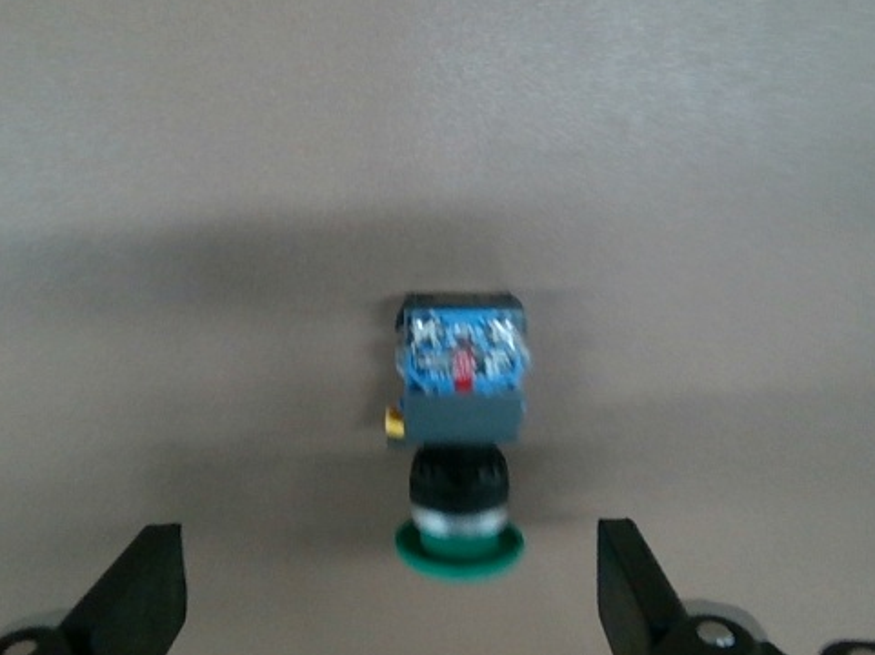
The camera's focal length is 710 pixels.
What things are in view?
a push-button-like device, two black gripper fingers, a plain surface

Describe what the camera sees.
A small device lies on a plain greyish-beige surface, with a blue patterned section, a dark grey body and a round green end. Two black gripper fingers reach in from the bottom corners, one on each side. The picture is a little blurry, and soft shadows fall across the surface.

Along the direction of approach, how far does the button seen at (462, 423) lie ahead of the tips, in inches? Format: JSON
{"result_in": 1.0}

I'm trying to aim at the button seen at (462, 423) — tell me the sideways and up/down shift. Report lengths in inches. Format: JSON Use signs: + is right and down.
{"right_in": 0.7, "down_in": -0.7}

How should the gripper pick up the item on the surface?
Close the fingers gently on the left and right sides of its dark grey body, taking care with the small yellow part that sticks out on the left.

